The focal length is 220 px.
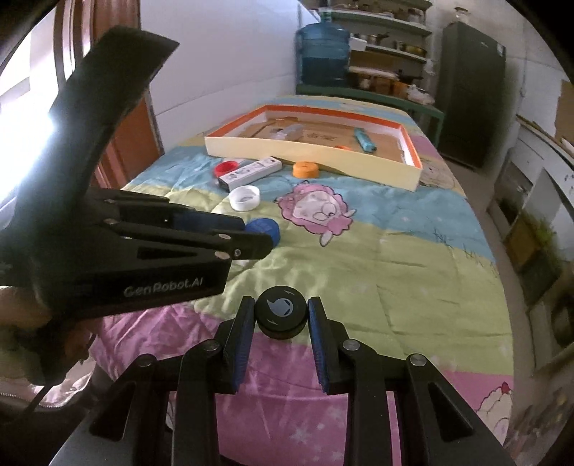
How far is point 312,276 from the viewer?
6.21 inches

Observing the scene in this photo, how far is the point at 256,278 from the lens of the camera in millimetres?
158

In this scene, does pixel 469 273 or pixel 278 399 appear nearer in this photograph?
pixel 278 399

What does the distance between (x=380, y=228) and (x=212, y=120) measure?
1.476ft

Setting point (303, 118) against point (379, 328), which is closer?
point (379, 328)

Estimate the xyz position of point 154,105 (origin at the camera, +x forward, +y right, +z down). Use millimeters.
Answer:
(277, -221, -242)

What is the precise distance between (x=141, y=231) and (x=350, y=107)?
27.60 inches

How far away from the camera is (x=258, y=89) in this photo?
59.8 centimetres

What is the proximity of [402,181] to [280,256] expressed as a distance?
179 millimetres

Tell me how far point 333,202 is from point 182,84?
37.8cm

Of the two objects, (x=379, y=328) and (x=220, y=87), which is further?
(x=220, y=87)

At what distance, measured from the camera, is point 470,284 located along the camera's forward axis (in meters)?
0.14

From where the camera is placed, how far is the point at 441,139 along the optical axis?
1.50 m

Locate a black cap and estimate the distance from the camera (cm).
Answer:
[281, 314], 11.4 cm

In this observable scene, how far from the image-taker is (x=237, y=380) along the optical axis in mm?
65

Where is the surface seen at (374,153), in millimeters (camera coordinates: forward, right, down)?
(303, 143, -144)

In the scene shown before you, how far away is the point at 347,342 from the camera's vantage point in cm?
7.8

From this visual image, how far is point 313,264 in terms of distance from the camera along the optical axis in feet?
0.54

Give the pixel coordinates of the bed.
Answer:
(395, 258)
